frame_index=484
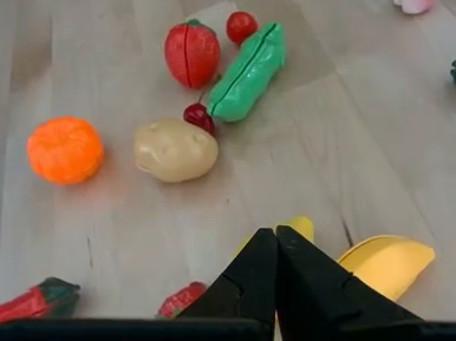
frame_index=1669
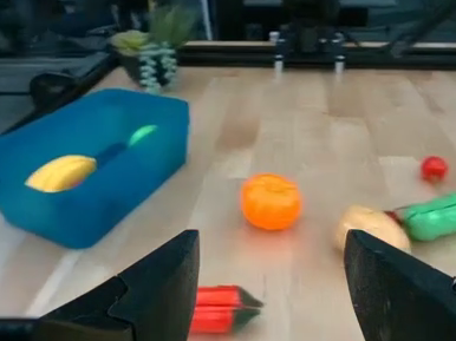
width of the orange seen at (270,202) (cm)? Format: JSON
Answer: {"answer_cm": 5}
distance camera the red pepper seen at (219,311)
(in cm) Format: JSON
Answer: {"answer_cm": 24}
